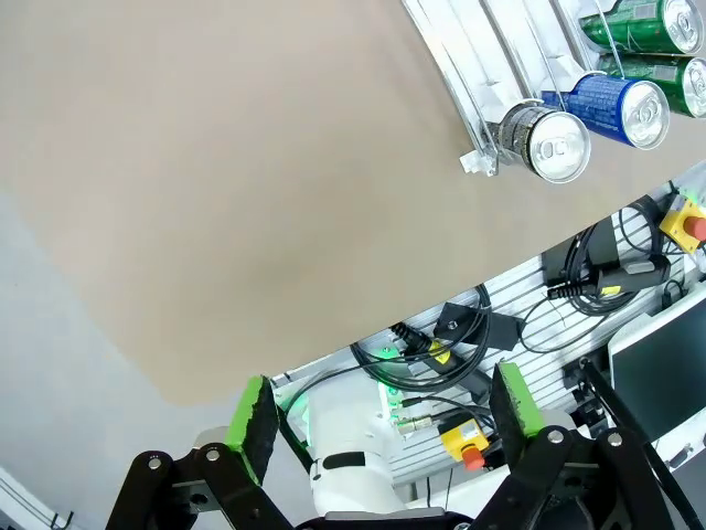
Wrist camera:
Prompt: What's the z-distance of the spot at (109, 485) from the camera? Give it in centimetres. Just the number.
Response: 200.8

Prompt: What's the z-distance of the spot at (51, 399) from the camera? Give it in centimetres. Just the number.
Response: 164.9

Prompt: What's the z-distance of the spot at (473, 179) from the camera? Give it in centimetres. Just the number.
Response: 38.0

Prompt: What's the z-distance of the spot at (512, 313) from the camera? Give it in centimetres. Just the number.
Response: 62.8

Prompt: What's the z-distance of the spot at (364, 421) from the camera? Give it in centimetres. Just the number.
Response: 56.8

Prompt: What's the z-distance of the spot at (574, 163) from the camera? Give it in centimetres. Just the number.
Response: 24.7

